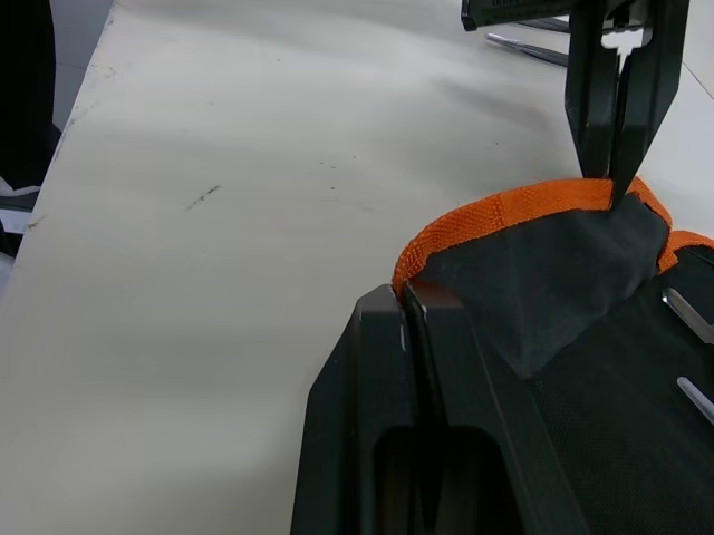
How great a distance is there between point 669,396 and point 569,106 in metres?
0.101

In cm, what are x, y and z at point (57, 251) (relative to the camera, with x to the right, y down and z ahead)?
(-7.9, -0.3, 11.5)

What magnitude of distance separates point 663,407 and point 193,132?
0.176 metres

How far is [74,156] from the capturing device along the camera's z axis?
0.458ft

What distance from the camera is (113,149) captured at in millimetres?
145

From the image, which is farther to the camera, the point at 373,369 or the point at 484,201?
the point at 484,201

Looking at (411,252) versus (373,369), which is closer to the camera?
(373,369)

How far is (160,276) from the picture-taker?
0.122 meters

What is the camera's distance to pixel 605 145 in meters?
0.152

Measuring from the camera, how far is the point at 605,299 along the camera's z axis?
135 millimetres

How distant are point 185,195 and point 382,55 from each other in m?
0.137

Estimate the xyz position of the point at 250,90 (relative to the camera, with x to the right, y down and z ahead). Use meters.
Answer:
(-0.045, -0.073, 0.185)

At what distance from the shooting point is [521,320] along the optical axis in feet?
0.373

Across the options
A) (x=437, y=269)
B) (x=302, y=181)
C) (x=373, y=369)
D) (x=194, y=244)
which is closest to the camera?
(x=373, y=369)

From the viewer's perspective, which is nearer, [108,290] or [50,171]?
[108,290]

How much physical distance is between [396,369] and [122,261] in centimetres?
9.3

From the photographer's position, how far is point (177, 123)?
163mm

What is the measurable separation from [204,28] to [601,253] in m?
0.194

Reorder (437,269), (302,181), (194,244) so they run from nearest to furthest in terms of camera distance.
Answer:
(437,269) → (194,244) → (302,181)

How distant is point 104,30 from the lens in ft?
0.612

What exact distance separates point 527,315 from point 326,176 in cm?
8.7

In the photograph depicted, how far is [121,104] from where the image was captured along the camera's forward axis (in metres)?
0.163

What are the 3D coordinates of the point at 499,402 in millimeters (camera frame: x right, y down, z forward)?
(20, 19, 60)
